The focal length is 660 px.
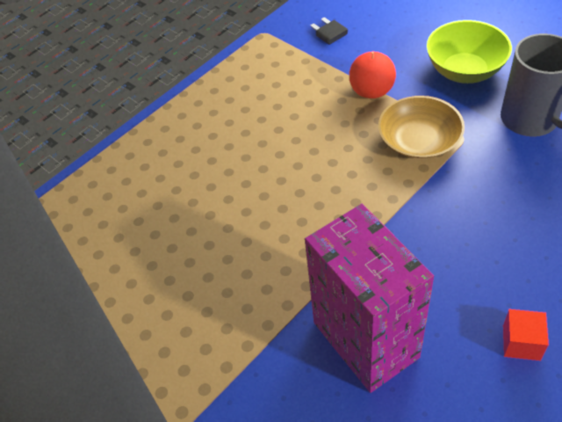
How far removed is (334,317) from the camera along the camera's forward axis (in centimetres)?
65.6

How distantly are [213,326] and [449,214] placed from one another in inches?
12.38

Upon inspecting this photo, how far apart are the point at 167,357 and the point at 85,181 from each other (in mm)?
297

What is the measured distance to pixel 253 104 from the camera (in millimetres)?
956

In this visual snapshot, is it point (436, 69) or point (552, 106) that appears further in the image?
point (436, 69)

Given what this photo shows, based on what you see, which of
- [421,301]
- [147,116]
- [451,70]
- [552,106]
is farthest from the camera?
[147,116]

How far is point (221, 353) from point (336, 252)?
0.21m

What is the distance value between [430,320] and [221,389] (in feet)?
0.78

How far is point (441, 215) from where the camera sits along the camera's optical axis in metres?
0.81

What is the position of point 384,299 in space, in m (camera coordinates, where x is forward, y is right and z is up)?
(0.560, 0.087, -0.075)

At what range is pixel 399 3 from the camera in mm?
1071

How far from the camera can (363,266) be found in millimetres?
581

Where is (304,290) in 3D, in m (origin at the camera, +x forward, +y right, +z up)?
(0.761, 0.027, -0.091)

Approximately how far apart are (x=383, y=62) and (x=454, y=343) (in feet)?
1.29

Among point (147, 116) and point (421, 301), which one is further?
point (147, 116)

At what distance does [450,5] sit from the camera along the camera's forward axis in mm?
1055

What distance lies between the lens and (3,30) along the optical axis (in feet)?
7.65

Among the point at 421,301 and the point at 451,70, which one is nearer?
the point at 421,301

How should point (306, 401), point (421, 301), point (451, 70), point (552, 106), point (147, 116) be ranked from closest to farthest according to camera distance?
1. point (421, 301)
2. point (306, 401)
3. point (552, 106)
4. point (451, 70)
5. point (147, 116)

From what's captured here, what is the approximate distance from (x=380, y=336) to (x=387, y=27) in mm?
602

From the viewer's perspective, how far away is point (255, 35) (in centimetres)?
105.5

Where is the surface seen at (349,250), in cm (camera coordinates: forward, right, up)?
(59.3, 6.2, -3.5)

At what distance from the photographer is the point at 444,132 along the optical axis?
880 millimetres
